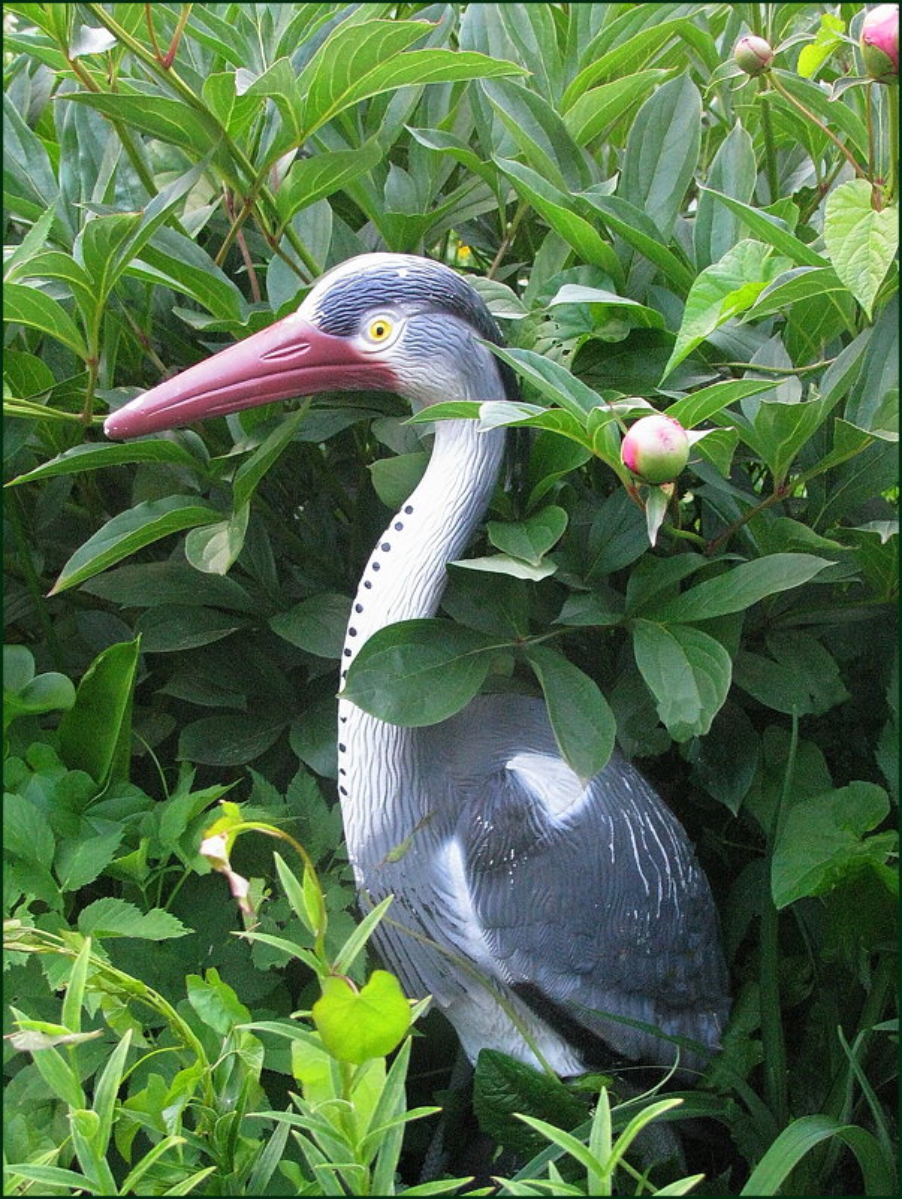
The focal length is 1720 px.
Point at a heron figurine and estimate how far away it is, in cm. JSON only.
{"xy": [494, 773], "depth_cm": 95.2}
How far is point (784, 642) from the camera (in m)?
1.024
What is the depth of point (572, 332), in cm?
98.1
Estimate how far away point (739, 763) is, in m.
1.016
